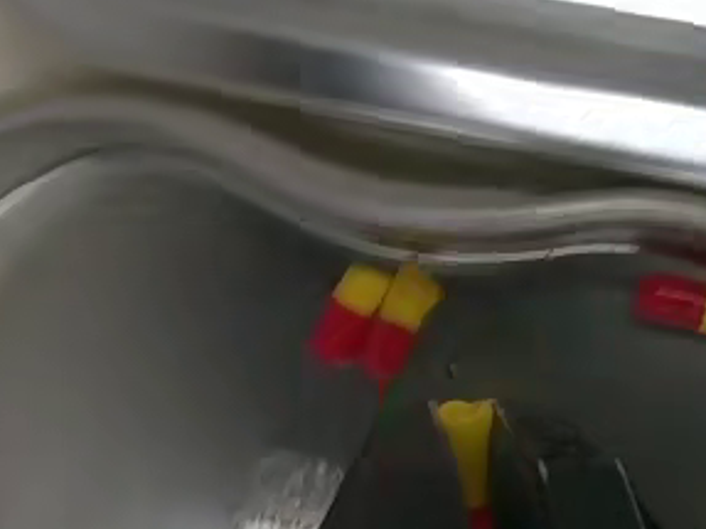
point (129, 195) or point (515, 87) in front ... point (515, 87)
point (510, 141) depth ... 133mm
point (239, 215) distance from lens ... 166mm
